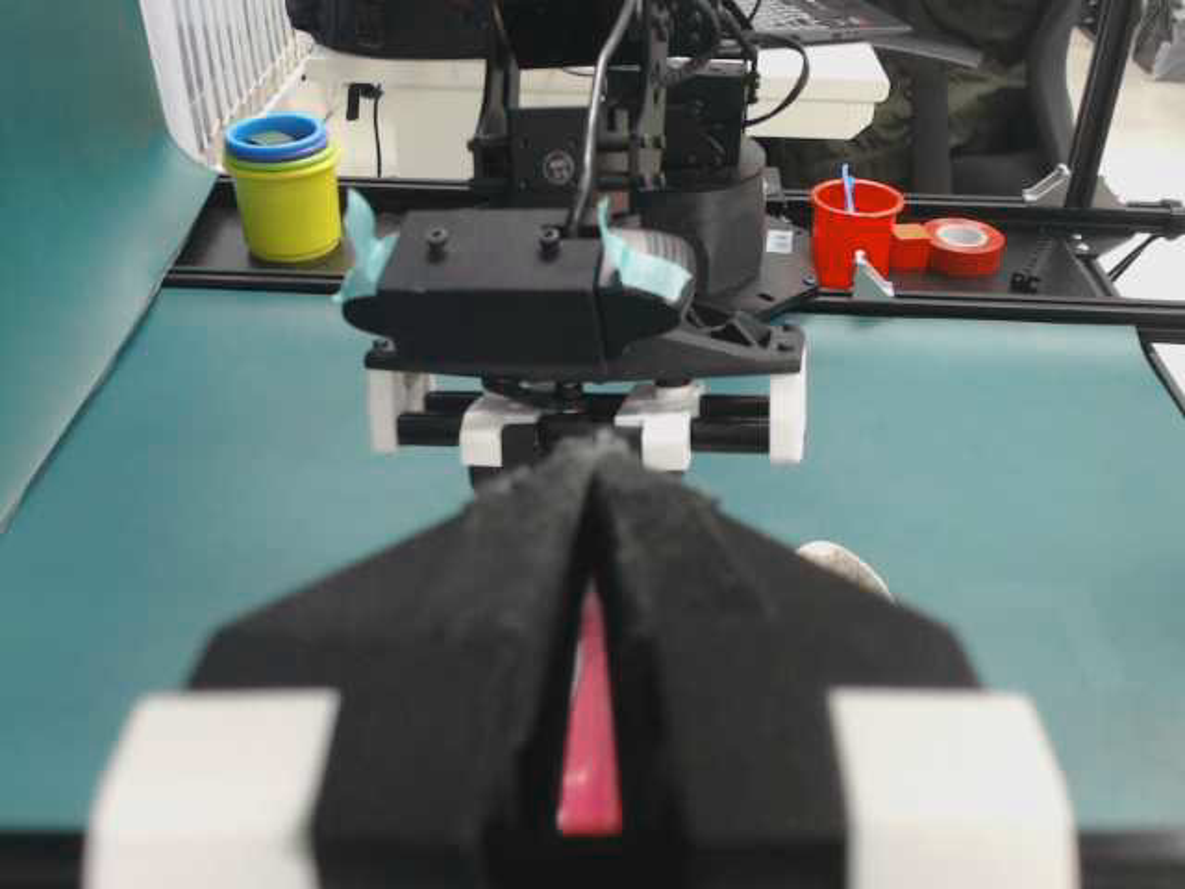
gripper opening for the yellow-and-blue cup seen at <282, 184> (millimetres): 72
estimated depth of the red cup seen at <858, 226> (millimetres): 800
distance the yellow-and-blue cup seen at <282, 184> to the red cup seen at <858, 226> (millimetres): 395
